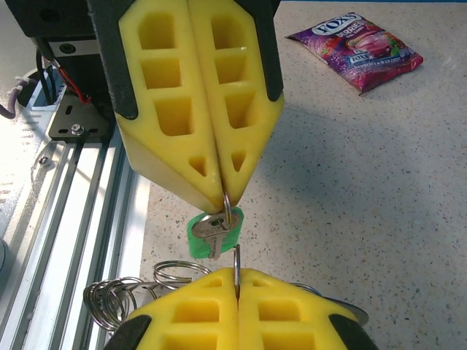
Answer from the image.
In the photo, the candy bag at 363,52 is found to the right of the gripper.
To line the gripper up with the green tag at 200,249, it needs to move 0.6 in left.
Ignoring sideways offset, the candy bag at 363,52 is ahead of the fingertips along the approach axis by 14.7 in.
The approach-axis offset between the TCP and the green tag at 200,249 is 0.7 in.
